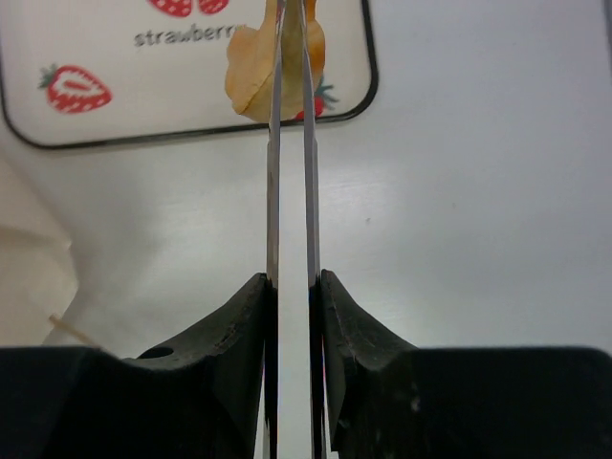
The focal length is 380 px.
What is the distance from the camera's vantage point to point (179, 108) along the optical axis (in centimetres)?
36.3

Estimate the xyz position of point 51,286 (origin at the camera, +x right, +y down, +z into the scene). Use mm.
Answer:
(-238, 50, 347)

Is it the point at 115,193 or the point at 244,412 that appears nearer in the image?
the point at 244,412

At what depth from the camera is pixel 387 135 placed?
382mm

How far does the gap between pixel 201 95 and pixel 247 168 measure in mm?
84

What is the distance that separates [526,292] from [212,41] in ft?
1.334

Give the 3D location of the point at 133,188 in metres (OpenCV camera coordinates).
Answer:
(-0.167, -0.041, 0.360)

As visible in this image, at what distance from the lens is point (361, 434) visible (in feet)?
0.199

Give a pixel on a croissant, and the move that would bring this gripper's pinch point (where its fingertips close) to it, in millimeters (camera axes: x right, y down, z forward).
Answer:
[247, 72], offset (-28, -107, 58)

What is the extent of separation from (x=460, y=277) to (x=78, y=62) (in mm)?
429

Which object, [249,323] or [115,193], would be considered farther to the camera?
[115,193]

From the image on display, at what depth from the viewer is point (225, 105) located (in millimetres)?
366

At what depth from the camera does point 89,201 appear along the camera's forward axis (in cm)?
35.6

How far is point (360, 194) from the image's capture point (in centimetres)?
37.8

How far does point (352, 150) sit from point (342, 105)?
0.045 metres

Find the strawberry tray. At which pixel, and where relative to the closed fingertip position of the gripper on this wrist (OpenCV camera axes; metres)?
[57, 38], offset (-0.232, -0.203, 0.206)

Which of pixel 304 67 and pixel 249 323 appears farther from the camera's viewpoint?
pixel 304 67

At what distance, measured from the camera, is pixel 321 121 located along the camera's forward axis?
1.222 feet

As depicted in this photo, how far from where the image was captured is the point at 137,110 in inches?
14.18
